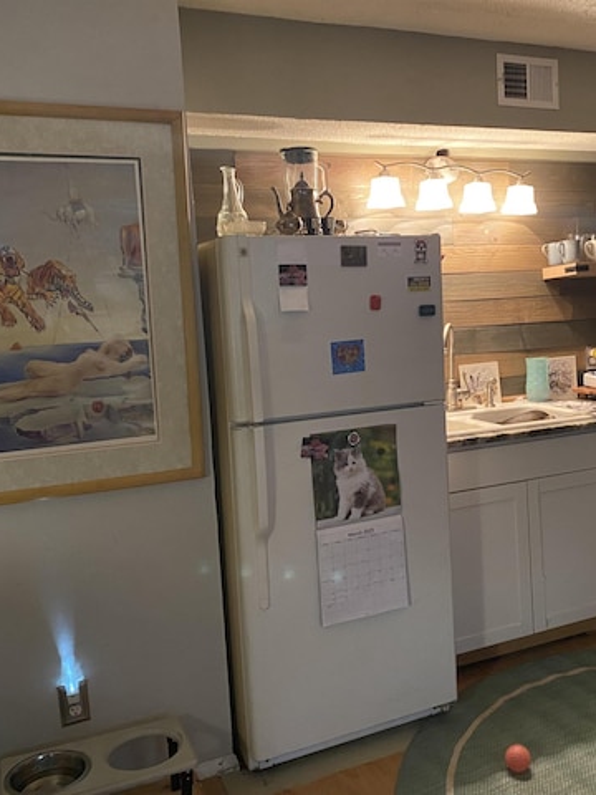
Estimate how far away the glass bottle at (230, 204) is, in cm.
254.9
